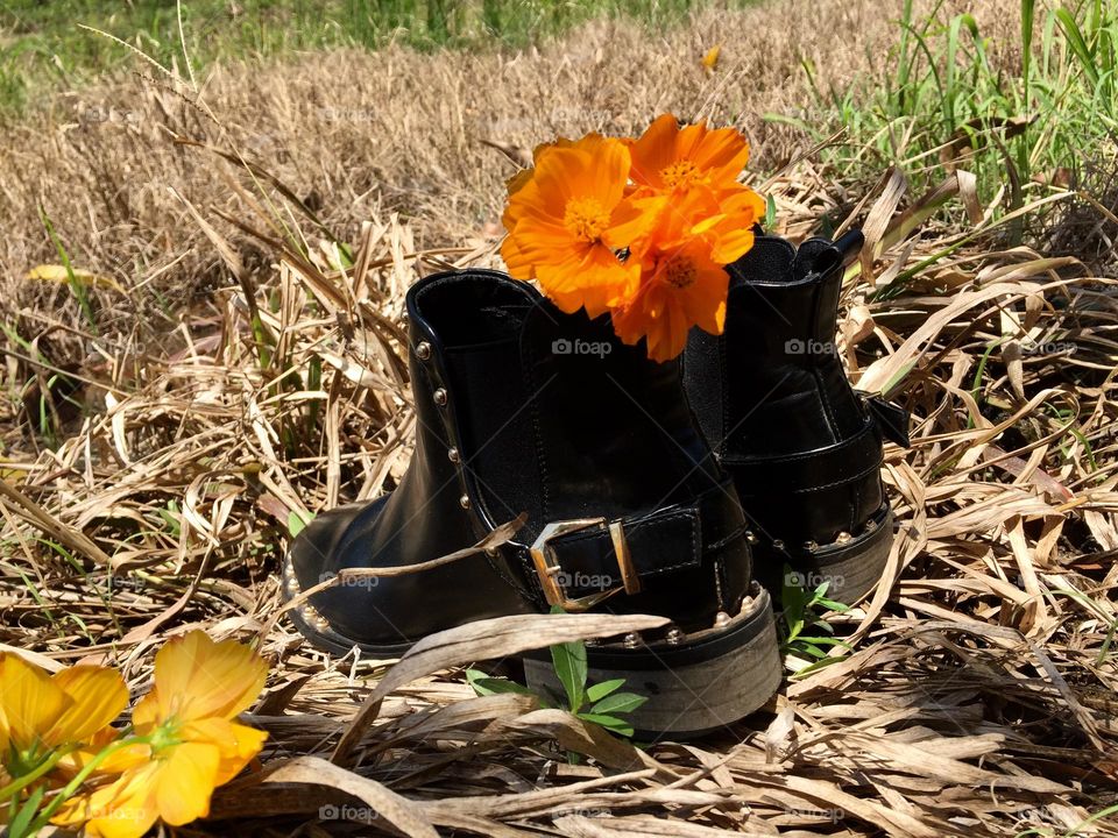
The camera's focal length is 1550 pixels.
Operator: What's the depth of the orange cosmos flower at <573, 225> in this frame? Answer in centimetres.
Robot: 61.1
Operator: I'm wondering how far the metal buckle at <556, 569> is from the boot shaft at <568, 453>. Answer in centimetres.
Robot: 5.0
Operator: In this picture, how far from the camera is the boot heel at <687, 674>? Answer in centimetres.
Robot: 65.4
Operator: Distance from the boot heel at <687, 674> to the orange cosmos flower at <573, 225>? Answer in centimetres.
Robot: 19.5
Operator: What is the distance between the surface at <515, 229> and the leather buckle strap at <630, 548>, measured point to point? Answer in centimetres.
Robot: 13.9
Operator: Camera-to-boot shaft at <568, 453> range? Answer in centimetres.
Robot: 65.6
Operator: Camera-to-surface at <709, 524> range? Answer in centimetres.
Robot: 65.0
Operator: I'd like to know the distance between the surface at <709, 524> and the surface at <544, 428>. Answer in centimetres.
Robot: 8.0
